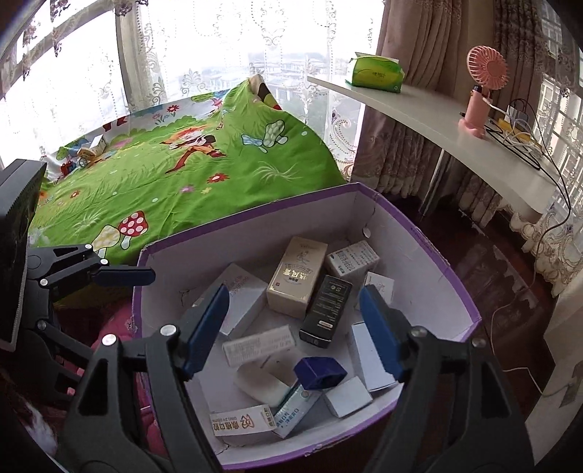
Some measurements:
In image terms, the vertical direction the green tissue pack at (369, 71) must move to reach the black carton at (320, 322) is down.
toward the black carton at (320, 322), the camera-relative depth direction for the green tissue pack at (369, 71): closer
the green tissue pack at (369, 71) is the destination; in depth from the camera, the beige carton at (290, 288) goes farther
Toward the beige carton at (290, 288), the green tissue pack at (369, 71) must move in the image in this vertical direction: down.
